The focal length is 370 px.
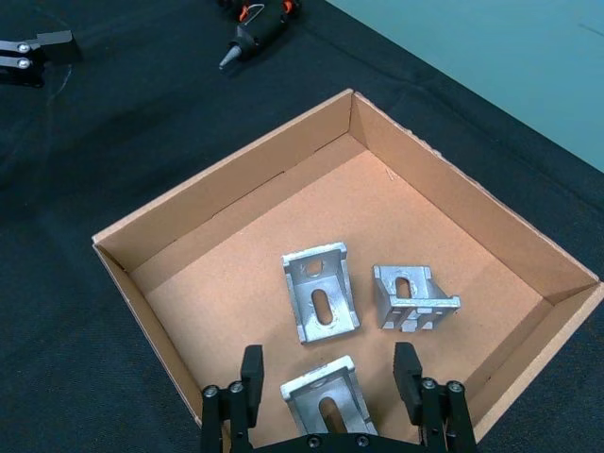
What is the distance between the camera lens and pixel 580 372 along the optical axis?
207 millimetres

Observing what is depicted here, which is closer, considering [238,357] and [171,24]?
[238,357]

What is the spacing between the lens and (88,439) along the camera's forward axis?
0.191 metres

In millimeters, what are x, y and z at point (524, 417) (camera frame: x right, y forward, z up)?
(118, 196, -101)

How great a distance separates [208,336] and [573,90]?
56.8 cm

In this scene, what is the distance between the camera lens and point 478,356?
211 mm

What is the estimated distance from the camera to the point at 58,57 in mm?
220

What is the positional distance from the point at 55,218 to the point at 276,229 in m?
0.158

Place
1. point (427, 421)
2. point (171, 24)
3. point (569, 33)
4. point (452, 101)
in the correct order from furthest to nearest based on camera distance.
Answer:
point (569, 33), point (171, 24), point (452, 101), point (427, 421)

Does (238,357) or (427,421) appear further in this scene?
(238,357)

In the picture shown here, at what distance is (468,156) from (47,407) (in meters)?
0.319

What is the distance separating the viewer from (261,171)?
0.860 ft

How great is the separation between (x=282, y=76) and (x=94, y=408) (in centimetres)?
28.9

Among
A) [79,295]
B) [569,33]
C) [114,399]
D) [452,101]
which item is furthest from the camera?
[569,33]

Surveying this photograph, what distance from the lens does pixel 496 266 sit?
0.784 ft

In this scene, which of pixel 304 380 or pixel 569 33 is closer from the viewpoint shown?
pixel 304 380

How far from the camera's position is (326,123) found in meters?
0.272

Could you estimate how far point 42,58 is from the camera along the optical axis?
0.715 feet

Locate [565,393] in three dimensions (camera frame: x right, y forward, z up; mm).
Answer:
(145, 201, -91)

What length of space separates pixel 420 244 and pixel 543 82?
441 mm

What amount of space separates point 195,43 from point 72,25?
135 mm

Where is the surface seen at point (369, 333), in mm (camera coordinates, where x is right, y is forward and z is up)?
(40, 218, -62)

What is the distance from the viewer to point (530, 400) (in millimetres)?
200
